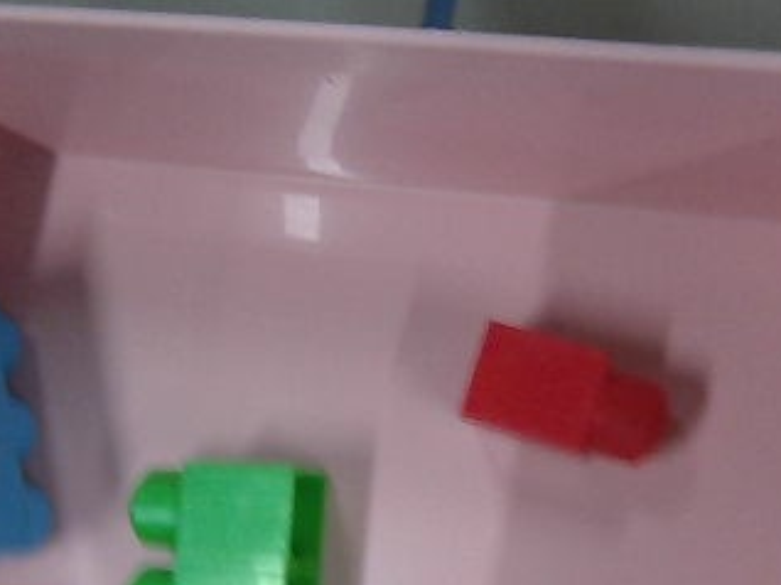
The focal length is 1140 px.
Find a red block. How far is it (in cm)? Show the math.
Pixel: (551, 392)
Endpoints: (477, 367), (670, 427)
Span in the image = √((670 − 477)² + (427 − 367)²) = 202 px
Physical span ≈ 6.3 cm
Distance = focal length × physical span / span in the image = 1140 × 6.3 / 202 = 35.6 cm
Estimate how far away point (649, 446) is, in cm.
34.9
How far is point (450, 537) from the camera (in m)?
0.366
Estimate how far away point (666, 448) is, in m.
0.352
